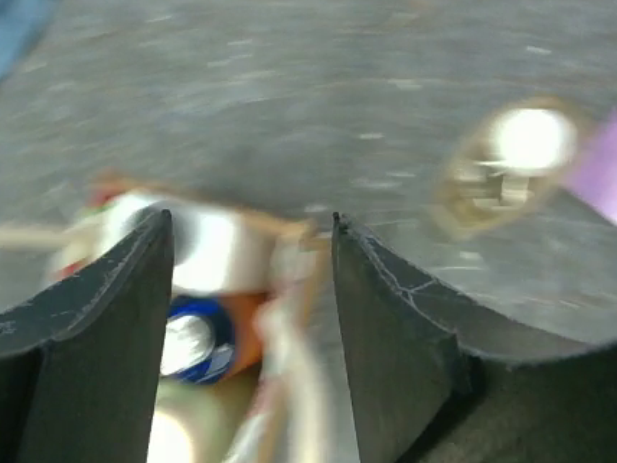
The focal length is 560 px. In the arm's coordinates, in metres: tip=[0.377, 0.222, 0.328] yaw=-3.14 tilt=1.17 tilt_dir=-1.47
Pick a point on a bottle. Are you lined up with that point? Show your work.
Bottle: pixel (211, 338)
Going straight down, the gripper lands at: (343, 292)
Offset right in the picture ≈ -0.065 m
Offset up in the picture ≈ -0.032 m
Picture right, in the arm's axes = (cos(yaw), sin(yaw)) = (cos(-3.14), sin(-3.14)) = (-1.000, -0.002)
Picture up, in the arm's axes = (-sin(yaw), cos(yaw)) = (0.002, -1.000)
Move = offset right · picture right + offset up · picture up = -0.065 · (-1.000, -0.002) + (-0.032) · (0.002, -1.000) = (0.065, 0.032) m
Target = tip + move = (0.377, 0.222) + (0.065, 0.032) = (0.442, 0.254) m
Distance to move = √(0.065² + 0.032²) = 0.072 m
Lined up (within 0.02 m)? 0.072 ≥ 0.02, so no
